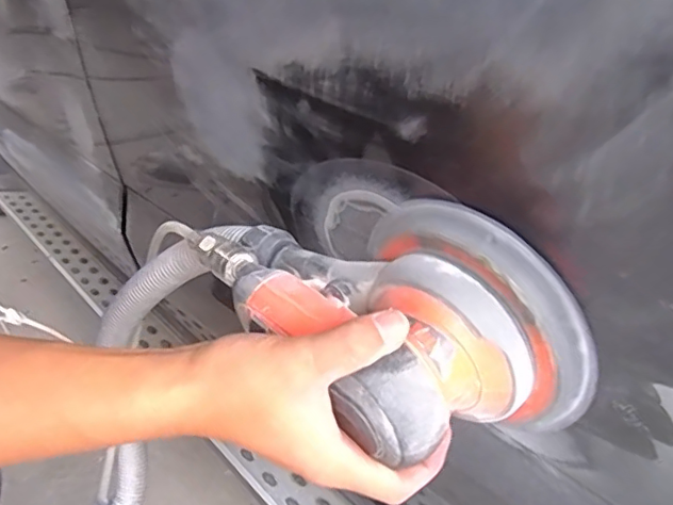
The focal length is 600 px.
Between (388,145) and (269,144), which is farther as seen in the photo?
(269,144)

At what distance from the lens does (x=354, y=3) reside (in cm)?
31.6

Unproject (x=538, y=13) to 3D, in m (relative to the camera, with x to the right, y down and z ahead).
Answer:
(0.081, -0.096, 0.244)

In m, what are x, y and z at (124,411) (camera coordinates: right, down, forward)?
(-0.103, 0.077, 0.286)

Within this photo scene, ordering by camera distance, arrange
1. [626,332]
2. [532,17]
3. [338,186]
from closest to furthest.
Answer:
1. [532,17]
2. [626,332]
3. [338,186]

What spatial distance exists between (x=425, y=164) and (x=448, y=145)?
0.068 feet

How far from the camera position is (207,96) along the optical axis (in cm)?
46.9

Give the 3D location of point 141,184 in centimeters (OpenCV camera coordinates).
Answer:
(-22.5, -7.8, 67.8)

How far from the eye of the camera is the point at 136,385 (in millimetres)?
292

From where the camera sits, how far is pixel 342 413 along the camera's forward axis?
295mm

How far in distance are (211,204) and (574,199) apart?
1.189 ft

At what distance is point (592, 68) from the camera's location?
238mm

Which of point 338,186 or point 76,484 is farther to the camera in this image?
point 76,484

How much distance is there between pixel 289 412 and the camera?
290 mm

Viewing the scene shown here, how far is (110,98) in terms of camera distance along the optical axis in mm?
621

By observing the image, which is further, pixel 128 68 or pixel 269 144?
pixel 128 68

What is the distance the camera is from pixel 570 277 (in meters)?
0.282

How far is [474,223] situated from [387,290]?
6.2cm

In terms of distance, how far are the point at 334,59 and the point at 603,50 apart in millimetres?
154

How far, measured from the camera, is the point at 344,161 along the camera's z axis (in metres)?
0.370

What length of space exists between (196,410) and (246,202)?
244 mm

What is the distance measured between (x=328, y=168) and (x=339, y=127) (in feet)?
0.113

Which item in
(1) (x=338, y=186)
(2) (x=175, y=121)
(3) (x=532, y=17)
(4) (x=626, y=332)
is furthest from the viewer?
(2) (x=175, y=121)
